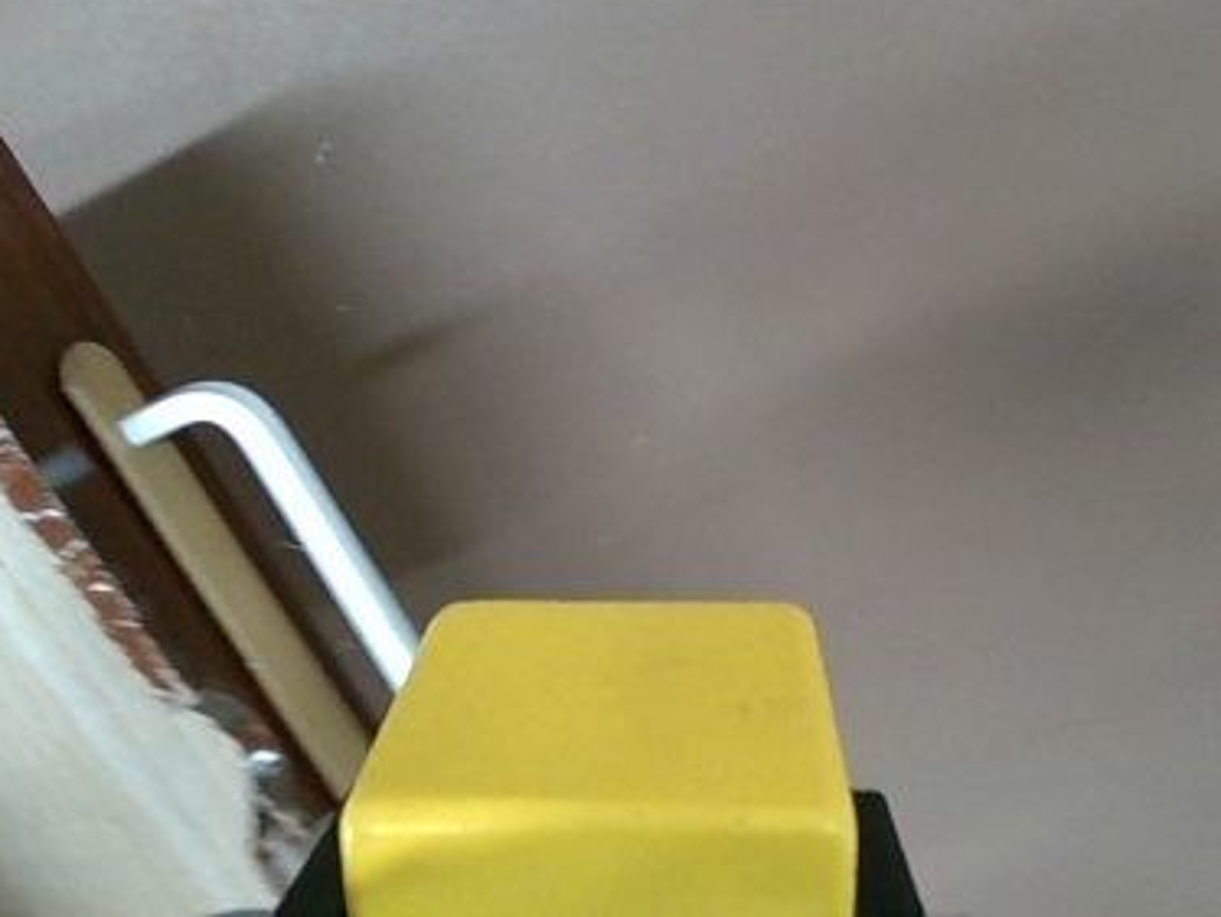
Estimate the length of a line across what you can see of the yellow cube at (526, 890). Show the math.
Actual size ≈ 4.9 cm
Edges: (350, 890), (853, 890)
Apparent size = 853 − 350 = 503 px
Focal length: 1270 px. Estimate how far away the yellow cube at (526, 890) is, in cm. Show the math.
Distance from the camera = focal length × actual size ÷ apparent size = 1270 × 4.9 ÷ 503 = 12.4 cm
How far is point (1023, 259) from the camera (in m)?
0.451
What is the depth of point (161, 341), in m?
0.452
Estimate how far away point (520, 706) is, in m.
0.141
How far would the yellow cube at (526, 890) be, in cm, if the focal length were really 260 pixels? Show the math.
Distance from the camera = focal length × actual size ÷ apparent size = 260 × 4.9 ÷ 503 = 2.5 cm
